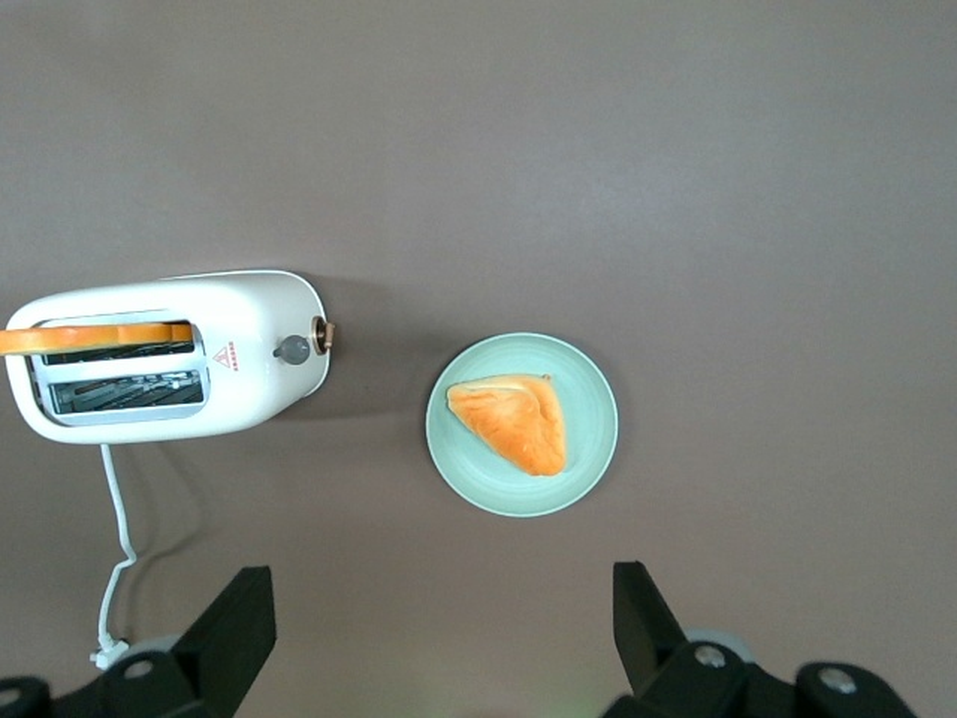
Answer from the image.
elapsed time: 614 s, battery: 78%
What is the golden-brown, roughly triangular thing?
It looks like a piece of bread or pastry.
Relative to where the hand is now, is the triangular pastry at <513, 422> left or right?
Right
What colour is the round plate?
The plate is a pale mint green.
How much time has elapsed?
614 seconds have elapsed.
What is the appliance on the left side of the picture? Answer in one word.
Toaster
